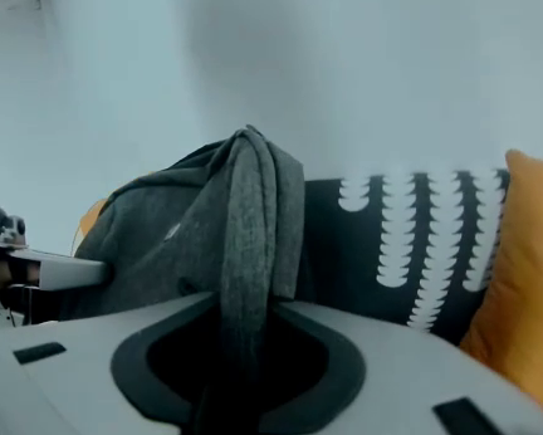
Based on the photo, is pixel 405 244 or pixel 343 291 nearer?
pixel 405 244

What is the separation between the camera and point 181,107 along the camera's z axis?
401 millimetres

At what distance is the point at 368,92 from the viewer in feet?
0.751

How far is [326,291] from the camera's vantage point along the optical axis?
1.115 ft

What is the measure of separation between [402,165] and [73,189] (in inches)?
69.24

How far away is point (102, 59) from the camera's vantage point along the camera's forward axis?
16.27 inches

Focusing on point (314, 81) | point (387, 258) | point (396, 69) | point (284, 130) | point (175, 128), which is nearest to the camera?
point (396, 69)

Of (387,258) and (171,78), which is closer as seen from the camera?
(387,258)

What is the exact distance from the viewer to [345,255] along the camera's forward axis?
315mm

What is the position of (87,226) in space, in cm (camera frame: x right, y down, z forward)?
(-68.2, 5.2, 51.5)

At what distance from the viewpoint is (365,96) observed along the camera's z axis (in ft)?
0.769

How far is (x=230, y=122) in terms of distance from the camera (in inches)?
14.48

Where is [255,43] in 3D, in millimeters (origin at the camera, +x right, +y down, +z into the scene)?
(-16, -293, 246)

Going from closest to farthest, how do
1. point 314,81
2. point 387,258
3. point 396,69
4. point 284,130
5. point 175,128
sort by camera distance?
1. point 396,69
2. point 314,81
3. point 387,258
4. point 284,130
5. point 175,128

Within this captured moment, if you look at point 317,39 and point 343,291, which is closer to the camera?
point 317,39

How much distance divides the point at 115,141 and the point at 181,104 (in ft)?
1.997

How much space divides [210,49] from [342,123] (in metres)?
0.293

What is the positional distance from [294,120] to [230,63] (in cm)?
16.7

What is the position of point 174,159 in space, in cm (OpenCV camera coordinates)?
(-30.9, -18.6, 53.5)

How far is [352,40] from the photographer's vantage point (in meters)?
0.193

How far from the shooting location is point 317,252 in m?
0.338

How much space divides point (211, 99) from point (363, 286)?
47.0 centimetres

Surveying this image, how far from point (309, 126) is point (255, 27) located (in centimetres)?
19.6
